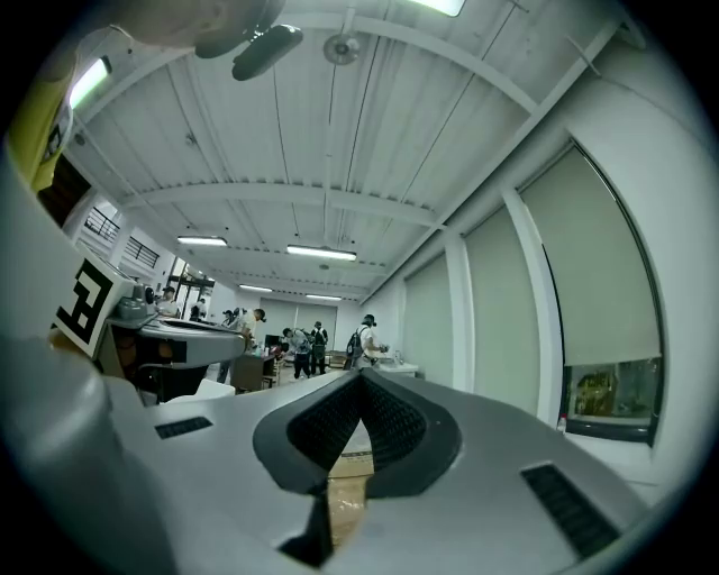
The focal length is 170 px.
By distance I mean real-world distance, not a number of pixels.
d(pixel [400, 162], pixel [434, 357]) ... 2.5 m
farther from camera (pixel [434, 357] vs pixel [465, 358]) ... pixel [434, 357]
pixel [322, 308]/pixel [400, 162] closer to camera ... pixel [400, 162]
